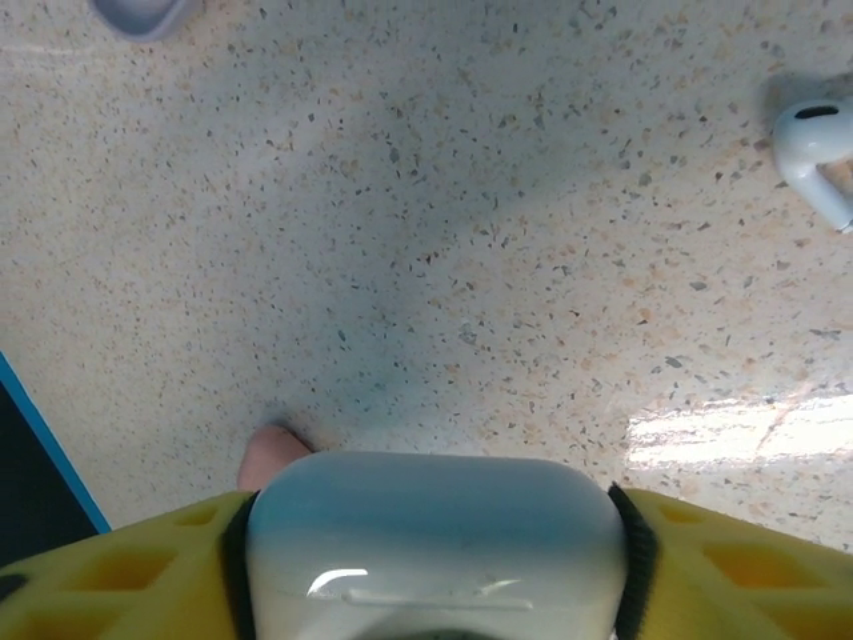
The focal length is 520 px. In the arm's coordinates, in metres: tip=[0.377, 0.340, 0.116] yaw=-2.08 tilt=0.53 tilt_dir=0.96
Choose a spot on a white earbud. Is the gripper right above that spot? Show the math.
White earbud: pixel (813, 132)
Going straight down, the gripper lands at: (436, 519)
Offset right in the image ~ 0.048 m
Offset up in the image ~ 0.061 m
Image right, in the arm's axes = (cos(yaw), sin(yaw)) = (cos(-2.08), sin(-2.08)) = (-0.487, -0.873)
Image up, in the arm's axes = (-sin(yaw), cos(yaw)) = (0.873, -0.487)
Move = offset right * image right + offset up * image up = 0.048 * (-0.487, -0.873) + 0.061 * (0.873, -0.487) = (0.030, -0.072) m
Target = tip + move = (0.377, 0.340) + (0.030, -0.072) = (0.407, 0.268) m
Distance to move = sqrt(0.030**2 + (-0.072)**2) = 0.078 m
Lined up (within 0.02 m)? 0.078 >= 0.02, so no
